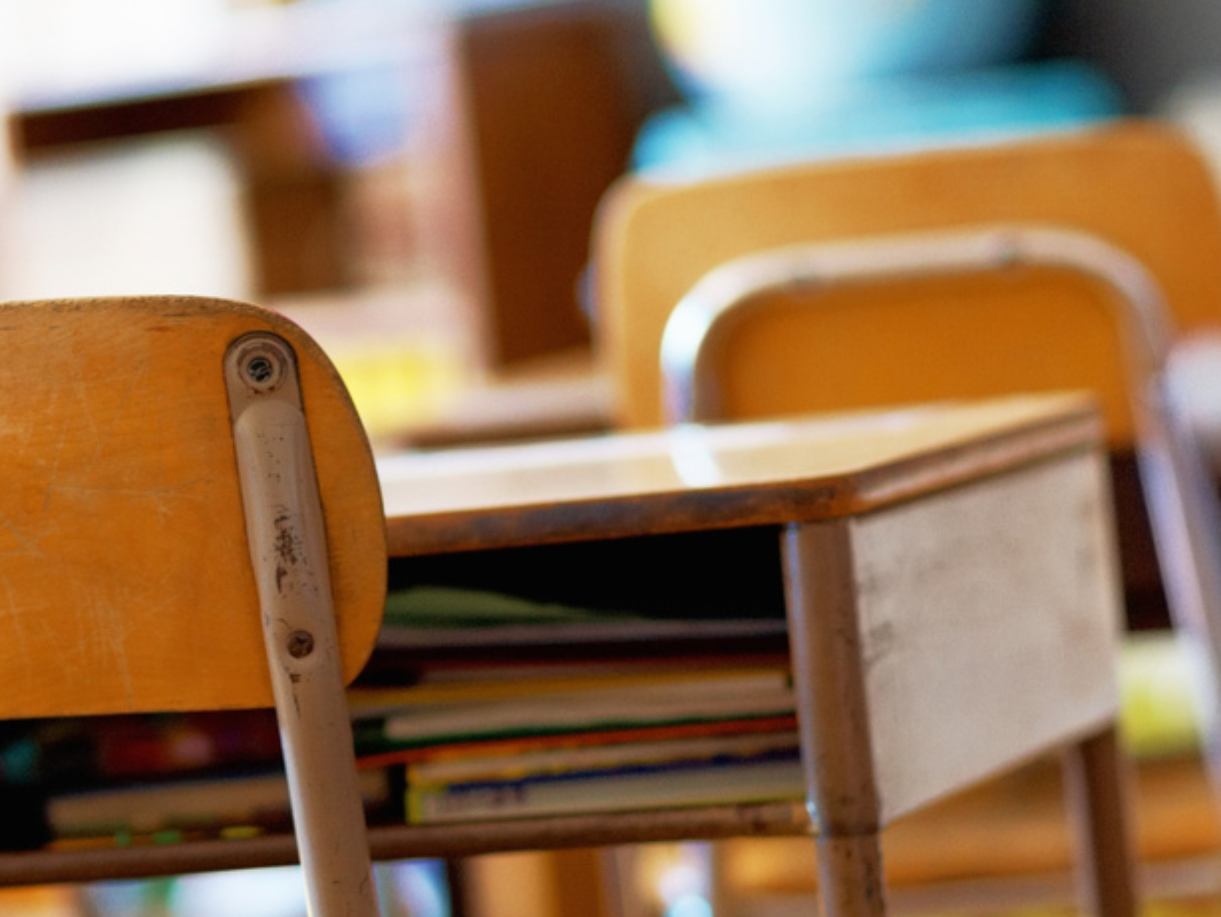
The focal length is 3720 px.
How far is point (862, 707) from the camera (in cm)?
144.1
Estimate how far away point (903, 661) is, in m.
1.470
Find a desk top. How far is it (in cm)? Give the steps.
Position in the image: (710, 476)
Endpoints: (390, 510), (1098, 428)
Apparent size = sqrt((1098 - 390)^2 + (510 - 428)^2) = 713 px
Real size: about 29.0 cm
Depth = focal length * real size / apparent size = 3720 * 29.0 / 713 = 151.3 cm
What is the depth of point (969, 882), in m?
2.106
